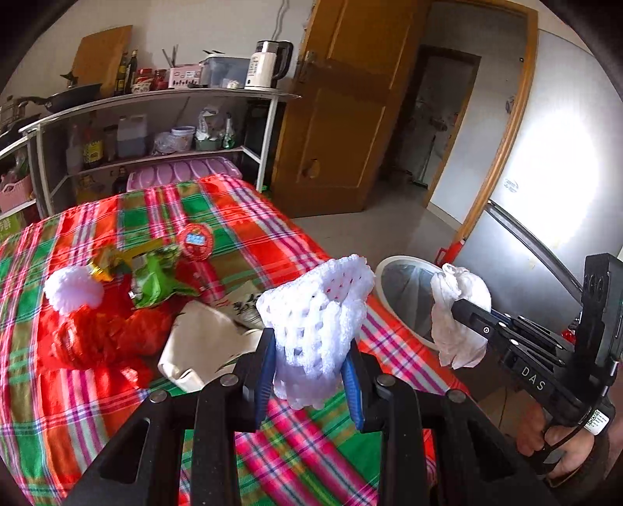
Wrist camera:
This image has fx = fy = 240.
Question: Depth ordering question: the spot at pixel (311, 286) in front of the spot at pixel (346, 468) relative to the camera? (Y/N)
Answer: Y

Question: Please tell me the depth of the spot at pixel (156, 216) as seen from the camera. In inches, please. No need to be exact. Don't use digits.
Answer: thirteen inches

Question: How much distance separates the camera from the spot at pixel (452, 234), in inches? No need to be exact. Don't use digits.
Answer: eighty-one inches

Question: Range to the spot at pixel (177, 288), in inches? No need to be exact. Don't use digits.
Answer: seven inches

